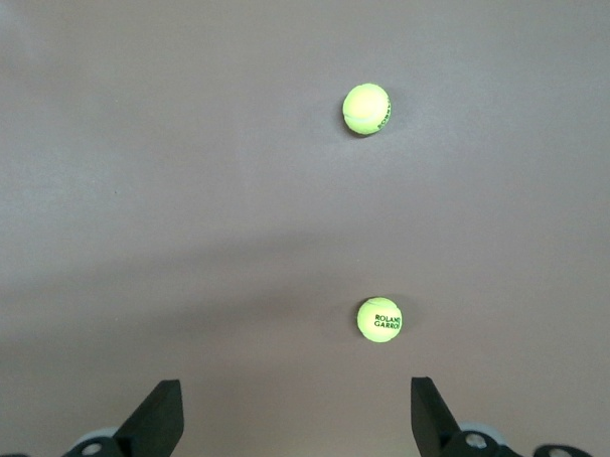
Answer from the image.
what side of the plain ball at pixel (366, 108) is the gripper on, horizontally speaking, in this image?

left

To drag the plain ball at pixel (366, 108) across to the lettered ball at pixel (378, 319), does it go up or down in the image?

down

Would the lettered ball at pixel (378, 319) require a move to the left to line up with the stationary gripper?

yes

